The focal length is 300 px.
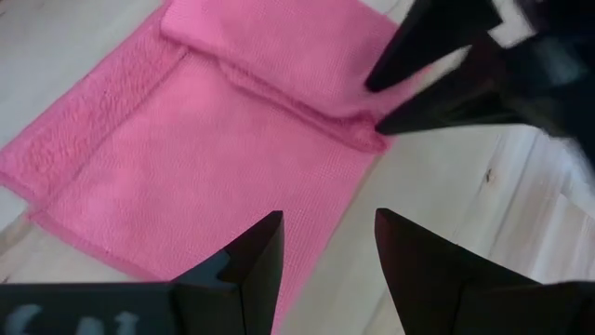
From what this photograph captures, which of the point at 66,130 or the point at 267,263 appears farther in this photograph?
the point at 66,130

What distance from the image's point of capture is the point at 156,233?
15.2 cm

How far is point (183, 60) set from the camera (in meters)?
0.176

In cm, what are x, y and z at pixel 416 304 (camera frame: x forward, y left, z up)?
(7.6, -3.0, -3.4)

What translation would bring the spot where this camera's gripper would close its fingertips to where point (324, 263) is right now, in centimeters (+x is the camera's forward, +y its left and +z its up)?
(6.0, -0.4, -3.3)

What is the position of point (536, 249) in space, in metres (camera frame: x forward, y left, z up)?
(0.208, -0.165, -0.055)

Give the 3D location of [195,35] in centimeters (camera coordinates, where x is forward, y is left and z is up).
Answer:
(17.9, 6.2, 8.1)

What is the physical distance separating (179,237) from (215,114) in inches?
2.78

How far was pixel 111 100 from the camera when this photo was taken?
0.161m

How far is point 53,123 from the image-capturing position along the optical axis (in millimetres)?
152

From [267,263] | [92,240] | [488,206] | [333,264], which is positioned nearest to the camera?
[267,263]

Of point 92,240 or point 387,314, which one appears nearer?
point 92,240

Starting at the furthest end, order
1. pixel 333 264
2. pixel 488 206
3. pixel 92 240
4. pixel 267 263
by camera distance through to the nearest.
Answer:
pixel 488 206
pixel 333 264
pixel 92 240
pixel 267 263

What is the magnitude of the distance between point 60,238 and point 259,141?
0.108 metres

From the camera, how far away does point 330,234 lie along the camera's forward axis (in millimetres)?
174

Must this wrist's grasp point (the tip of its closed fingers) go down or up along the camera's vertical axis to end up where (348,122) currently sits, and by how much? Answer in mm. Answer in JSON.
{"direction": "up", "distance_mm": 49}

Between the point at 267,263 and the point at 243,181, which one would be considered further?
the point at 243,181

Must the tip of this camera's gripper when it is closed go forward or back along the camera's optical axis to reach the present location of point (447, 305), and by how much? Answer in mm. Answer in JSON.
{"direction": "back", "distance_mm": 47}

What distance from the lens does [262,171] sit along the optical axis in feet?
0.567

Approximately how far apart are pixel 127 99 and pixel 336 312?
16.3cm

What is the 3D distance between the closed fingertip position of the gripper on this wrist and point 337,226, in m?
0.069

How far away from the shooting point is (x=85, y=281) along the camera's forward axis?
0.140 m

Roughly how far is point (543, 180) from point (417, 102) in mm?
155

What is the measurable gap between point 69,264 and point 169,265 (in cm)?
4.4

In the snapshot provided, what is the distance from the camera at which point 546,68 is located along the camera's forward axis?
0.100m

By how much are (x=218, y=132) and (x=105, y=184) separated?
0.063m

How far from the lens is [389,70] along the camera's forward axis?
0.551 feet
